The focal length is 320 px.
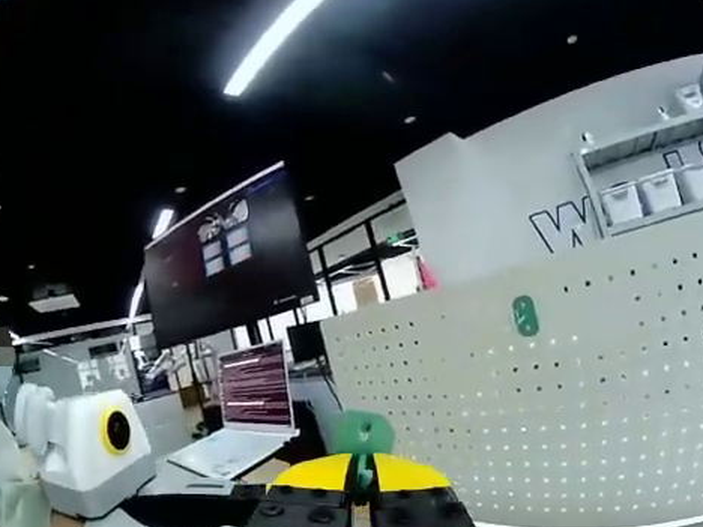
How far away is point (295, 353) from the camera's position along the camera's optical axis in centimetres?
290.1

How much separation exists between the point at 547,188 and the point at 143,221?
3.965 metres

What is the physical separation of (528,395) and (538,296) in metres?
0.113

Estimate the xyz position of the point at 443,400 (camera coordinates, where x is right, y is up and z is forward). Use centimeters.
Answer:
(12.1, -17.5, 37.3)

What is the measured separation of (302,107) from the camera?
226.8 centimetres

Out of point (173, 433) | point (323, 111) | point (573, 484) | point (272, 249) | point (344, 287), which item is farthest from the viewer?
point (344, 287)

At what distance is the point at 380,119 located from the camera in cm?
256.9

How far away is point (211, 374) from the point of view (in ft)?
13.437

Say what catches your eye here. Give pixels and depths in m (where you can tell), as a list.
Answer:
- pegboard (639,388)
- white wall (520,200): 2.454 m

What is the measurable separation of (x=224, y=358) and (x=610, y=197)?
7.369ft

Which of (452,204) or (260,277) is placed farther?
(452,204)

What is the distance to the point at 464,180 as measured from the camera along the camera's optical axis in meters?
2.736

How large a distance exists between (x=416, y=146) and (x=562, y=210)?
1543mm

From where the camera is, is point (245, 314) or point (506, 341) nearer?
point (506, 341)

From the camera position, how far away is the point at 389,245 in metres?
4.115

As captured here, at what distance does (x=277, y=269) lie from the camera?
2.317 feet

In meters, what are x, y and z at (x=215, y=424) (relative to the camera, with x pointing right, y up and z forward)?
(-1.783, -2.016, 3.451)

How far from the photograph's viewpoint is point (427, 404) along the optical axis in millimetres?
391
